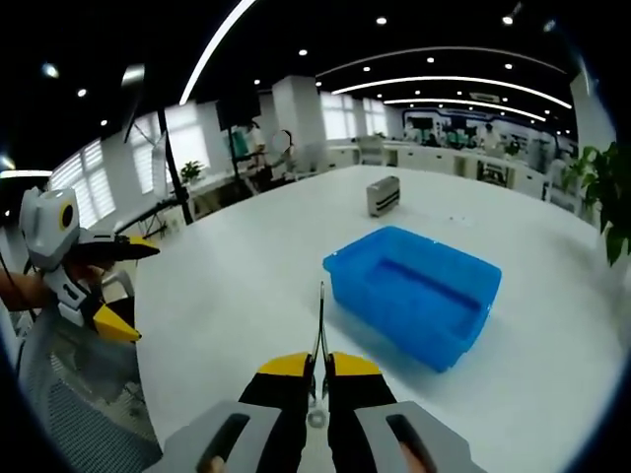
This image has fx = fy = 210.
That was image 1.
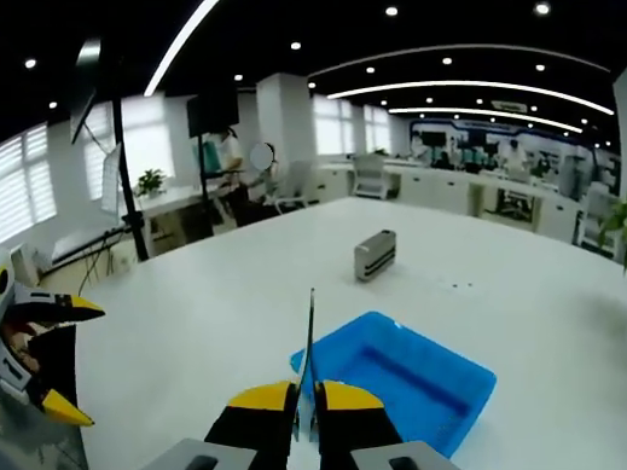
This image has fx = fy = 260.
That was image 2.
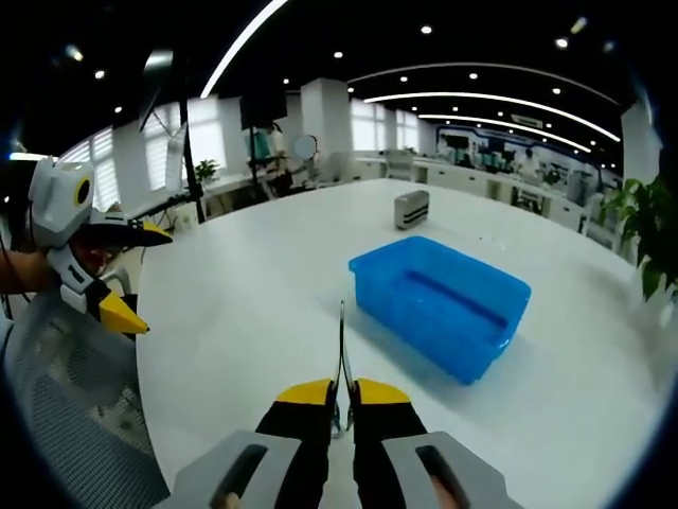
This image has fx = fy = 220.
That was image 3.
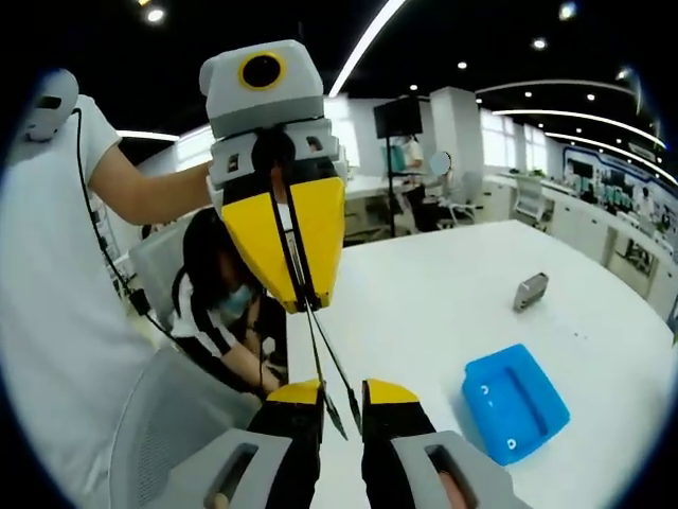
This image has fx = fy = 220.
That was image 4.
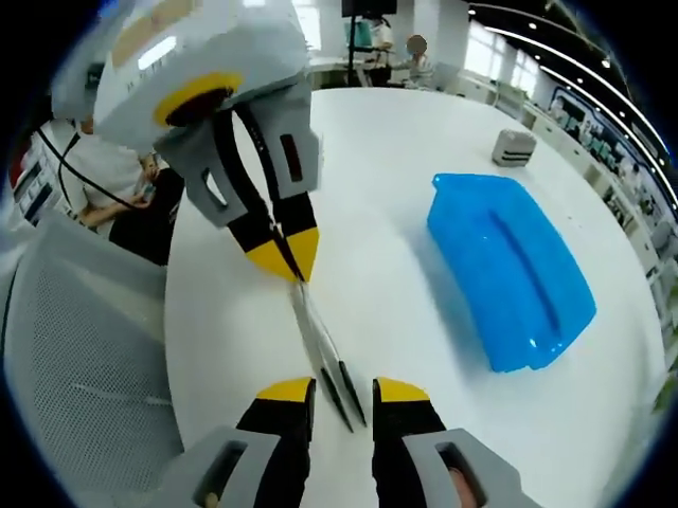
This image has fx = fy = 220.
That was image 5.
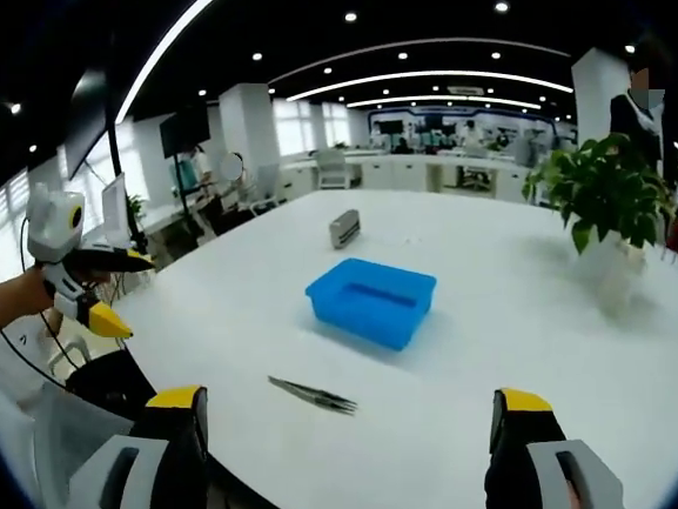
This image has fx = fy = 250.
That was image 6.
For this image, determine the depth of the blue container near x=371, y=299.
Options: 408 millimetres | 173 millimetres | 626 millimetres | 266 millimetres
408 millimetres
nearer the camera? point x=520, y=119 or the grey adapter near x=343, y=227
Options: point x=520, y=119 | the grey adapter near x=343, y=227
the grey adapter near x=343, y=227
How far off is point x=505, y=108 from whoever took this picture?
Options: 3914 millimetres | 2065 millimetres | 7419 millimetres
3914 millimetres
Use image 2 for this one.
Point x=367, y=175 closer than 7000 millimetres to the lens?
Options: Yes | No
Yes
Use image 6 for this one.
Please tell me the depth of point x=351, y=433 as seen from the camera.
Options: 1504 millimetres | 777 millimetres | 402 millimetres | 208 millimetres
208 millimetres
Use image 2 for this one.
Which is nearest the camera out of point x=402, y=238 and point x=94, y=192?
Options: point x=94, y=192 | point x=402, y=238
point x=402, y=238
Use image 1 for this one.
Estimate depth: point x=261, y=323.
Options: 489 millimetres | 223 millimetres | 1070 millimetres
223 millimetres
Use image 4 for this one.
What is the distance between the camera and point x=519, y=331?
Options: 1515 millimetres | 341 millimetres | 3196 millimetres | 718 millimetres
341 millimetres
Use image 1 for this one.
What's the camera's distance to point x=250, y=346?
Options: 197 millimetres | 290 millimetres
197 millimetres
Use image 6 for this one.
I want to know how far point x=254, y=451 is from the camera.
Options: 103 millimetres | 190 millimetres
190 millimetres
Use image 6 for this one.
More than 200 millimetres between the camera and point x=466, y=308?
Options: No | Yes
Yes
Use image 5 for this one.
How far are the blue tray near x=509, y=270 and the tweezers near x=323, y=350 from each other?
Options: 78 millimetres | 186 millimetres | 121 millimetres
186 millimetres
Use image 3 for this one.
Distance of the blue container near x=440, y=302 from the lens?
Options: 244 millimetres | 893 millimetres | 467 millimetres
244 millimetres
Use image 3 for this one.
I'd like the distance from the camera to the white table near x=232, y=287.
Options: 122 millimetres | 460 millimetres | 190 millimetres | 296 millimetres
296 millimetres
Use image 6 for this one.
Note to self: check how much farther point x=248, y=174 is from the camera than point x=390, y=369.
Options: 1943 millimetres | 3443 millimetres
1943 millimetres
